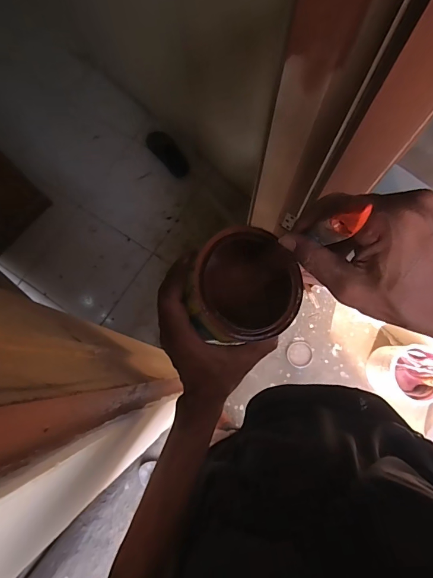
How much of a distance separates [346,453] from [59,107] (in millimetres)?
1858

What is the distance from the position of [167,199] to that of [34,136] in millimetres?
686

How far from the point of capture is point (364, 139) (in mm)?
442

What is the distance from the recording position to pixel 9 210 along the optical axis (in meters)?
1.360

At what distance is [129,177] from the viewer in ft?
5.229

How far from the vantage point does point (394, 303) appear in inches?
9.23

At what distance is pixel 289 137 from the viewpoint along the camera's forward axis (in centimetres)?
55.9

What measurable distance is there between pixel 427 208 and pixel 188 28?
1.312 meters

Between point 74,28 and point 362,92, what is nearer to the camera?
point 362,92

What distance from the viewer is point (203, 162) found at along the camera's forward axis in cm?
155.0

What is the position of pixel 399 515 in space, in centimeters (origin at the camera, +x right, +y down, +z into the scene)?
(13.1, 16.2, 26.1)

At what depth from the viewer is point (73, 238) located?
4.995 ft

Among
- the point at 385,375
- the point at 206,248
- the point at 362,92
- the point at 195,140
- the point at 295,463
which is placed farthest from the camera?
the point at 195,140

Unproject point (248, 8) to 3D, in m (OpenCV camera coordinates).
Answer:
(0.098, -0.846, 1.106)

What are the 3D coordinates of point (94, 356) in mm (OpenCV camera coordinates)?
(-95, 52, 283)

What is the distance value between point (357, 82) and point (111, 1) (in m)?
1.191

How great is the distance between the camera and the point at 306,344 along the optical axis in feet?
4.348

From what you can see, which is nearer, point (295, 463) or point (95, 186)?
point (295, 463)

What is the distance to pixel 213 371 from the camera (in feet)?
1.190

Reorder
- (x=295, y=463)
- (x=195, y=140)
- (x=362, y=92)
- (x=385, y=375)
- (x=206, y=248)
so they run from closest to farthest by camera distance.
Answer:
(x=206, y=248), (x=295, y=463), (x=362, y=92), (x=385, y=375), (x=195, y=140)

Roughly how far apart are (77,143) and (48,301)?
2.391 feet

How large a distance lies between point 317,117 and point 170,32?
3.373 feet

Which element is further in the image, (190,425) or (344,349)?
(344,349)
